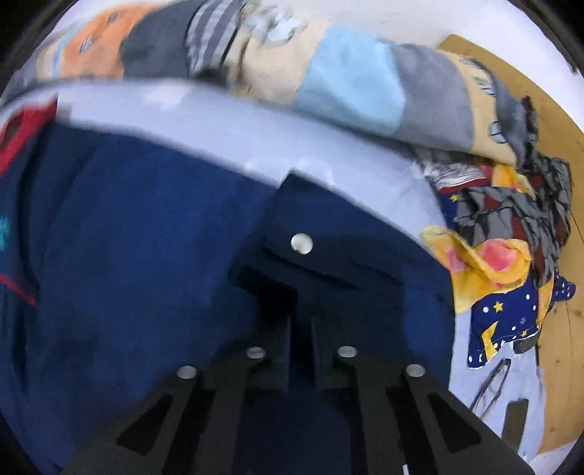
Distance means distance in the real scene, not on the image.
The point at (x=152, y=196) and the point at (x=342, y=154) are 20.9 centimetres apart.
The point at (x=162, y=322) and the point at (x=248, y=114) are 23.7 centimetres apart.
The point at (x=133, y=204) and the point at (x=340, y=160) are 21.2 centimetres apart.
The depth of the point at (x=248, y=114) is 22.8 centimetres.
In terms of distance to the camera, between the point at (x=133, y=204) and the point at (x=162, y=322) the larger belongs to the point at (x=133, y=204).
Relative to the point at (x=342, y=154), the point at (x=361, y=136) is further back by 5.3 centimetres.
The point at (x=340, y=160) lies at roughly 23.8 centimetres from the camera.
